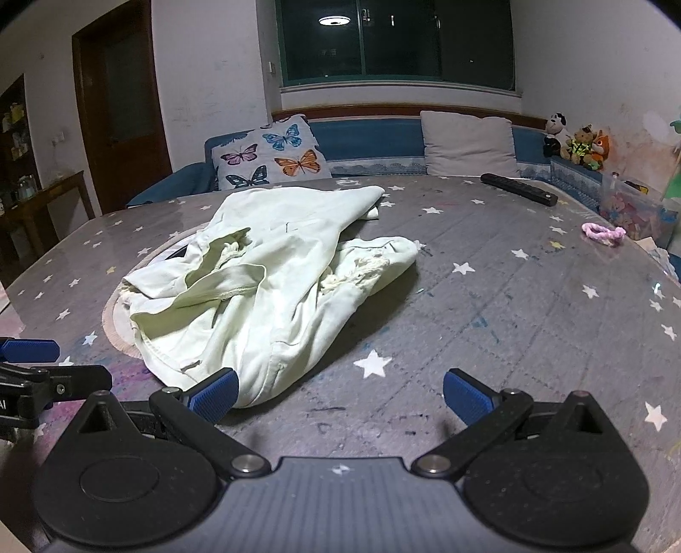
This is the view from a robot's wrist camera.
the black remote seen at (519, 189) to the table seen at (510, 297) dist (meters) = 0.36
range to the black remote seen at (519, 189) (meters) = 0.50
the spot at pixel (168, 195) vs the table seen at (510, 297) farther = spot at pixel (168, 195)
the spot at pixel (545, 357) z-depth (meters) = 0.20
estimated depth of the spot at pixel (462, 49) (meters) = 1.96
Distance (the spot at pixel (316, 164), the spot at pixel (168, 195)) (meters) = 0.82
